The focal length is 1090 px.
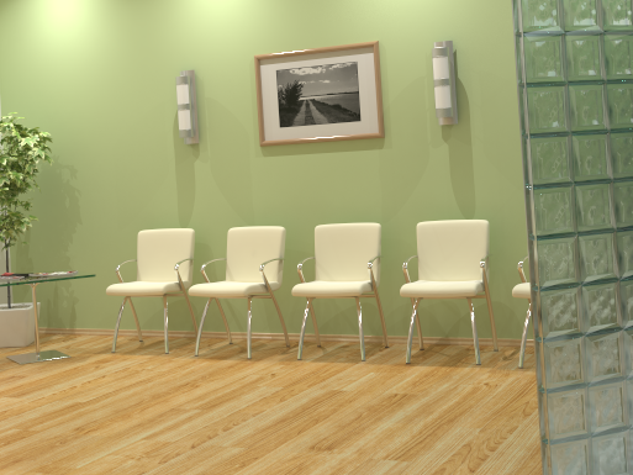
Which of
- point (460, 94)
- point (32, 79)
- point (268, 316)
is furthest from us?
point (32, 79)

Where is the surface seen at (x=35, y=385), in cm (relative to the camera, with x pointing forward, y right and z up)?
(707, -183, -97)

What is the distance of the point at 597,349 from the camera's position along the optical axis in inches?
179

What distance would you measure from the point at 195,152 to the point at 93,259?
4.41 feet

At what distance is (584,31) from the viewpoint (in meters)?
4.48

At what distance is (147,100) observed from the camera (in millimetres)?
8716

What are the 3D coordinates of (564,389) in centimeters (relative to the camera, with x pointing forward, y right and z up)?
(448, 96, -59)

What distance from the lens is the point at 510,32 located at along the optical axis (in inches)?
296

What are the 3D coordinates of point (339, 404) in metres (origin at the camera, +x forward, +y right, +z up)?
(6.19, 0.12, -0.92)

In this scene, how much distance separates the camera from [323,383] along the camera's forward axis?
22.2 ft

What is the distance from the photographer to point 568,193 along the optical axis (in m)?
4.47

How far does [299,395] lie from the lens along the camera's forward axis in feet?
21.2

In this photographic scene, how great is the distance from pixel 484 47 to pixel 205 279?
2.58 metres

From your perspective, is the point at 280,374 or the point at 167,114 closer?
the point at 280,374

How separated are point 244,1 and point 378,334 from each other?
2.70 metres

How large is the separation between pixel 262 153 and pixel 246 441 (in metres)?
3.32

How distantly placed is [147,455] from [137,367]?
2359 millimetres

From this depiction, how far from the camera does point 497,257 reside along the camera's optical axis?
7.71 m

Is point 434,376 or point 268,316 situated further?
point 268,316

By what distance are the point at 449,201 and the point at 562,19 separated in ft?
11.3

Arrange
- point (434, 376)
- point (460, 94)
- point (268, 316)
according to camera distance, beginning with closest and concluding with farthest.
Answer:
point (434, 376)
point (460, 94)
point (268, 316)

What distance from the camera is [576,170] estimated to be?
14.7ft
